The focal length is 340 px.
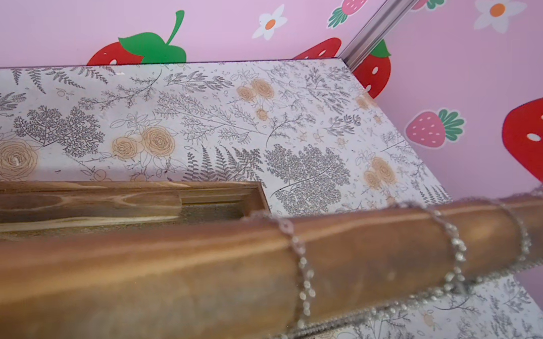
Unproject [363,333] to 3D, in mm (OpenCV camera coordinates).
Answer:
(86, 153, 389)

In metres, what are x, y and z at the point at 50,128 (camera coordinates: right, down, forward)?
(-0.216, -0.036, 0.293)

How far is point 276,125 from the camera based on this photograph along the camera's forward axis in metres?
0.486

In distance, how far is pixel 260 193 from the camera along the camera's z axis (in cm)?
35.4

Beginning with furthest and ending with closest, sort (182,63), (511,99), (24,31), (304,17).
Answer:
(511,99) → (304,17) → (182,63) → (24,31)

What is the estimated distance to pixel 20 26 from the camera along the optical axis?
0.286 m

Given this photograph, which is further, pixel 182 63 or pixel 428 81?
pixel 428 81

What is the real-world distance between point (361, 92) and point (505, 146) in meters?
0.221

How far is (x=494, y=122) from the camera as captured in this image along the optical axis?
623 mm

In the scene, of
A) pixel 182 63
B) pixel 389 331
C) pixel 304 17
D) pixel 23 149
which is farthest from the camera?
pixel 304 17

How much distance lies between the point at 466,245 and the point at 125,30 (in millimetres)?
393

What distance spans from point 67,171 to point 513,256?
30.7cm

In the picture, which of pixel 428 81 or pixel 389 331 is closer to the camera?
pixel 389 331

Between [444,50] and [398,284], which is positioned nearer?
[398,284]

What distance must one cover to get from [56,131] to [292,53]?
44.0 centimetres

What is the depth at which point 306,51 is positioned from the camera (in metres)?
0.644

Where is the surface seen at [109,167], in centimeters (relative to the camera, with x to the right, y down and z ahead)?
(-16.0, -0.1, 31.1)

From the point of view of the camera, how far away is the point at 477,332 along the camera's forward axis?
488mm

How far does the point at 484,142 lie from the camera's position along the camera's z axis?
64.0cm

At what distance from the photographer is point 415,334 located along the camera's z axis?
0.430m

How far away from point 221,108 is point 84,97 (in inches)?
6.86

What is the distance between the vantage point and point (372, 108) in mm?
655

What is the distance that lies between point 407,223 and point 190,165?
1.022 feet
